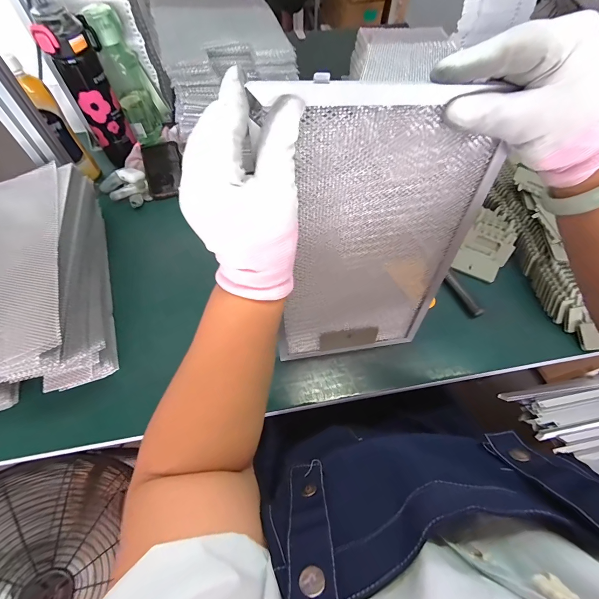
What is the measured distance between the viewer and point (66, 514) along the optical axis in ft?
1.979

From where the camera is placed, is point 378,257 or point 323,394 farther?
point 323,394

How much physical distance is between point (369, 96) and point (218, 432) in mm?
276

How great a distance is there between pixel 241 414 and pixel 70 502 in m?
0.638

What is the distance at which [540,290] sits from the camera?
1.669 ft

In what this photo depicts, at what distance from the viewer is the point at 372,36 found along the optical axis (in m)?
0.683

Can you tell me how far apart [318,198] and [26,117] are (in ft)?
1.724

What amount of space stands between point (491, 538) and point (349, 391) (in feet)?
0.842

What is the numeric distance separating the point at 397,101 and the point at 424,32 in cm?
75.1

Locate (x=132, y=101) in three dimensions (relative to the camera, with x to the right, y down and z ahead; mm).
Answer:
(-367, -432, 679)

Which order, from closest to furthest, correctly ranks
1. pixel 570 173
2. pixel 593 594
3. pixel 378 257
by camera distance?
1. pixel 593 594
2. pixel 570 173
3. pixel 378 257

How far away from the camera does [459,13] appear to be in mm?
811

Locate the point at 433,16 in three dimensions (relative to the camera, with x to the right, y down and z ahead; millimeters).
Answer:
(390, -825, 926)

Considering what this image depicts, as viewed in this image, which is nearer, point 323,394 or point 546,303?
point 323,394

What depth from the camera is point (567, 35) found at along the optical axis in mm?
181

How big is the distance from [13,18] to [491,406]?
1.163 m

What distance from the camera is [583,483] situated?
0.196m

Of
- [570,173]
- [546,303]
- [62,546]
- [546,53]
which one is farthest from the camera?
[62,546]

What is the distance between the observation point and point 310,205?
26.6 centimetres

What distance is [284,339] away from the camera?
432mm

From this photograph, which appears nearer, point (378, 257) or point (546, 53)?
point (546, 53)

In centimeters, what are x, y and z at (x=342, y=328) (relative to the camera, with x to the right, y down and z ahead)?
(5.9, 4.2, 42.8)

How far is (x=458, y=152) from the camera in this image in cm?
24.9
